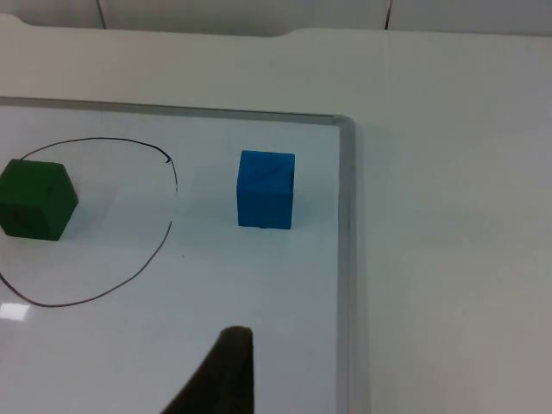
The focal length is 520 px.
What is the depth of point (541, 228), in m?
0.48
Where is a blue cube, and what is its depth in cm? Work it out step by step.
Pixel: (267, 172)
Edge pixels: (262, 227), (267, 152)
Size in the image = √((267 − 262)² + (227 − 152)²) = 75 px
Real size ≈ 6.8 cm
Depth = focal length × real size / size in the image = 520 × 6.8 / 75 = 47.1 cm
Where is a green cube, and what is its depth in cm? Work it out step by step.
Pixel: (39, 200)
Edge pixels: (34, 238), (41, 161)
Size in the image = √((41 − 34)² + (238 − 161)²) = 77 px
Real size ≈ 6.7 cm
Depth = focal length × real size / size in the image = 520 × 6.7 / 77 = 45.2 cm
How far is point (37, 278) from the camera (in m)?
0.44
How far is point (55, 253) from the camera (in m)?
0.46
